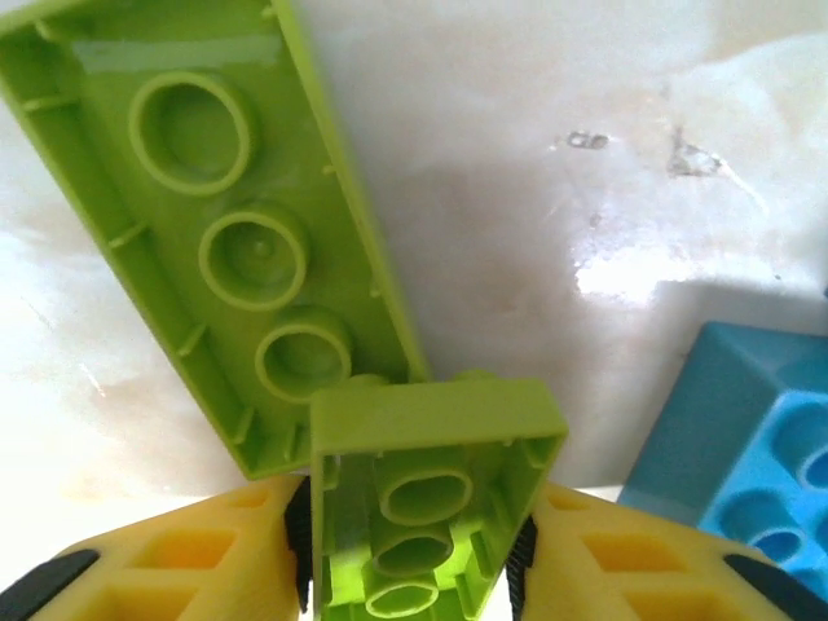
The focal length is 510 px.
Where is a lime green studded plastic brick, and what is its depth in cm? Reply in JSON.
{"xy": [174, 123], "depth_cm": 6.4}
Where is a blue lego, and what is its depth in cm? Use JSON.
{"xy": [731, 465], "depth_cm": 7.4}
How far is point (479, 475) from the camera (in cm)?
7.3
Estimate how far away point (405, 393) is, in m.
0.07
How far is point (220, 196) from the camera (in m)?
0.07
